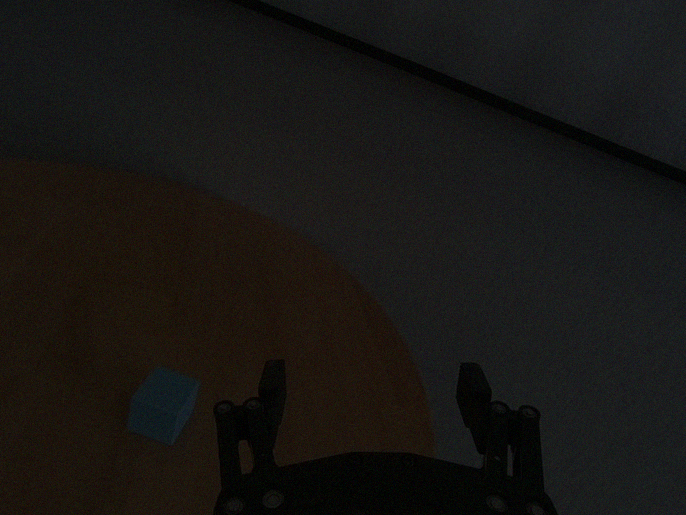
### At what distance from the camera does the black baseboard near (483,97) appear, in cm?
Approximately 43.3 cm.

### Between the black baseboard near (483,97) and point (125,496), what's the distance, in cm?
Approximately 44.6 cm.

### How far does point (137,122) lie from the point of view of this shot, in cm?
Approximately 58.9 cm.

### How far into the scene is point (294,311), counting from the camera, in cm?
Approximately 42.7 cm.

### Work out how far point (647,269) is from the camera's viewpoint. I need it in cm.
Approximately 48.0 cm.

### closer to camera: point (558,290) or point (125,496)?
Point (125,496).

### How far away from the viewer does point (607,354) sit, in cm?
Approximately 53.2 cm.

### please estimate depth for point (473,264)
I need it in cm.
Approximately 53.5 cm.

